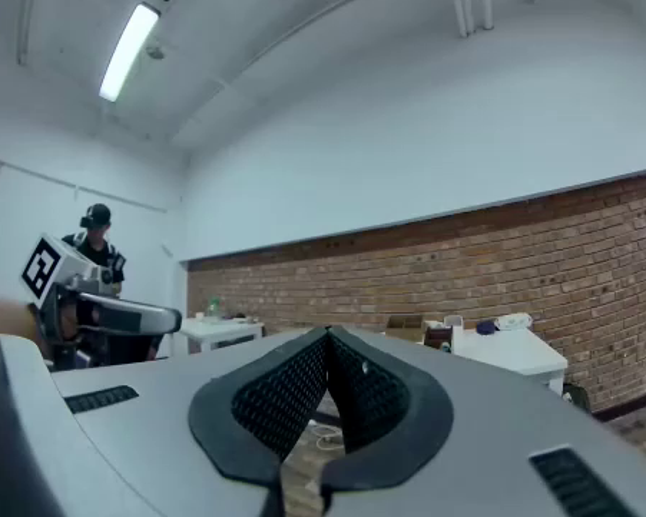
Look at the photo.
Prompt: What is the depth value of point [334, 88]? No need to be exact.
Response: 148cm

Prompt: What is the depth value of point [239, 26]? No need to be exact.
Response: 114cm

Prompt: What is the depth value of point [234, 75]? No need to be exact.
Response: 162cm

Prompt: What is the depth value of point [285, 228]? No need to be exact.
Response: 165cm

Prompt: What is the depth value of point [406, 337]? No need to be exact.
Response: 104cm

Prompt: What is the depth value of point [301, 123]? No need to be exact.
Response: 165cm

